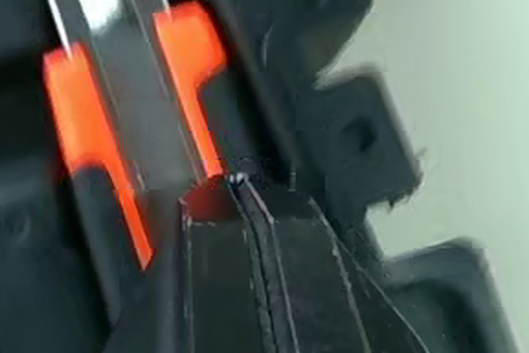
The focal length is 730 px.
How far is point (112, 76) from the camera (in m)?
0.117
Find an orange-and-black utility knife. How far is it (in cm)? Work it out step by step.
Pixel: (151, 113)
Endpoints: (57, 131), (235, 80)
Apparent size = √((235 - 57)² + (131 - 80)²) = 185 px
Real size ≈ 2.9 cm
Depth = focal length × real size / apparent size = 730 × 2.9 / 185 = 11.4 cm
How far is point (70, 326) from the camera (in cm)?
10.9
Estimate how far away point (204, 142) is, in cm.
11.2
